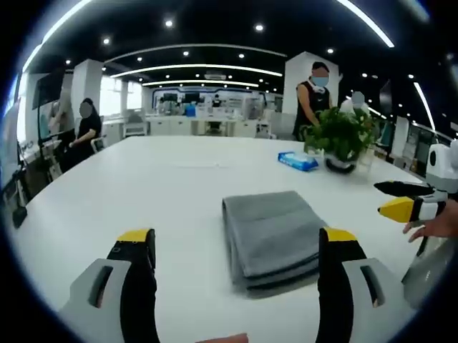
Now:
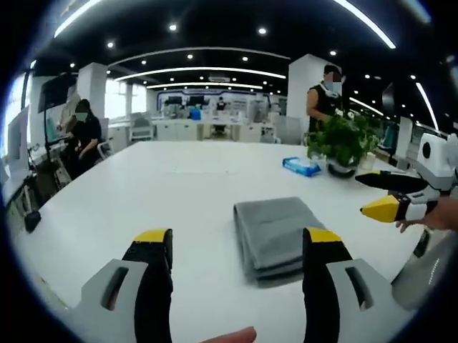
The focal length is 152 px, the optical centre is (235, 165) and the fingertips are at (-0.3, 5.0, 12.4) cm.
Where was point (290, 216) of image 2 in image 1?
[287, 213]
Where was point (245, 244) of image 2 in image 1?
[233, 244]
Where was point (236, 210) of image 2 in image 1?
[225, 205]
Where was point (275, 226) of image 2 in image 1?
[270, 224]
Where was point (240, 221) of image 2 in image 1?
[229, 217]
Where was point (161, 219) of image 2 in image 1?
[147, 215]
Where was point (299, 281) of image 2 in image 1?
[300, 288]
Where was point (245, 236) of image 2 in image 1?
[233, 236]
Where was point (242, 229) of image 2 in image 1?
[230, 227]
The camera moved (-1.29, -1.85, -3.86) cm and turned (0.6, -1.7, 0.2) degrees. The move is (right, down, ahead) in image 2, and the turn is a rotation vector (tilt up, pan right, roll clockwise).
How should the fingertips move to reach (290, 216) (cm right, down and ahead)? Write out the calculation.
Match in image 1: (287, 213)
Lens distortion: small
Corrected for the turn = (287, 213) rotated by (-0.6, 1.7, -0.2) degrees = (292, 215)
Shift in x = 292 - 290 = 2 px, too small to triangulate
Estimated depth ~ 28.9 cm
Right of the camera ~ 11.5 cm
Down from the camera ~ 10.7 cm
Offset = (right, down, depth) - fingertips = (11.5, 10.7, 28.9) - (-0.3, 5.0, 12.4) = (11.8, 5.7, 16.5) cm
Between the fingers? no
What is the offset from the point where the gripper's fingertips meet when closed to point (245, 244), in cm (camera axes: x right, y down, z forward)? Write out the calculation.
Match in image 1: (233, 244)
Lens distortion: small
Corrected for the turn = (233, 244) rotated by (-0.6, 1.7, -0.2) degrees = (238, 246)
Shift in x = 238 - 245 = -7 px, too small to triangulate
Estimated depth ~ 24.3 cm
Right of the camera ~ 1.8 cm
Down from the camera ~ 13.9 cm
Offset = (right, down, depth) - fingertips = (1.8, 13.9, 24.3) - (-0.3, 5.0, 12.4) = (2.1, 8.9, 11.9) cm
Between the fingers? no
